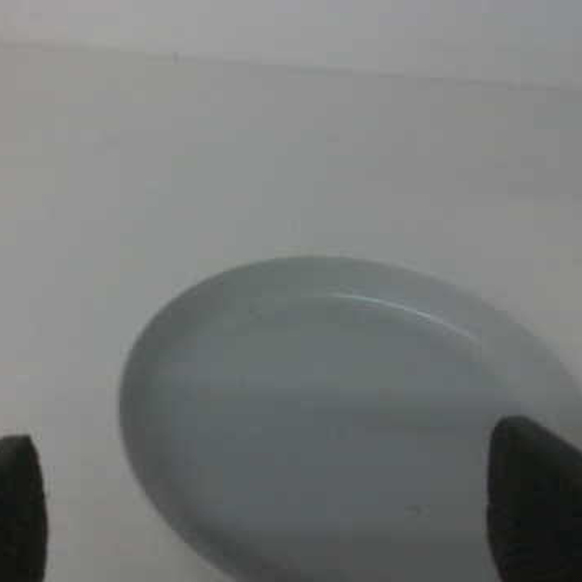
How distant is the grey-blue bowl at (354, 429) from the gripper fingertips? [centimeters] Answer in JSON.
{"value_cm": 17.7}

